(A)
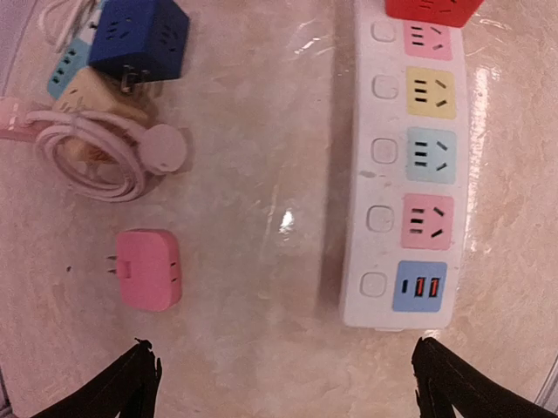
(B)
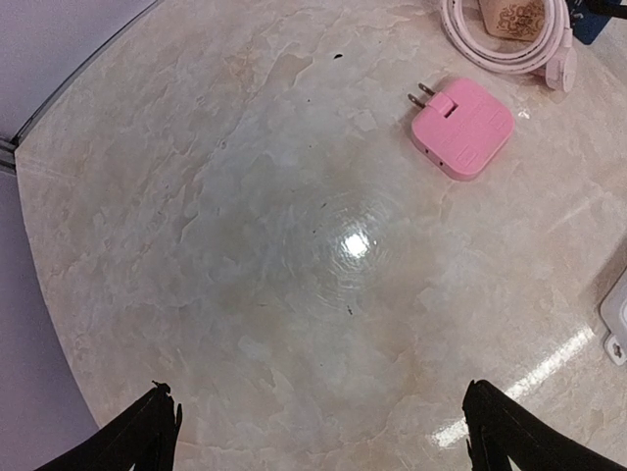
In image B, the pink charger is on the right.
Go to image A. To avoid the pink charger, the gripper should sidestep right.
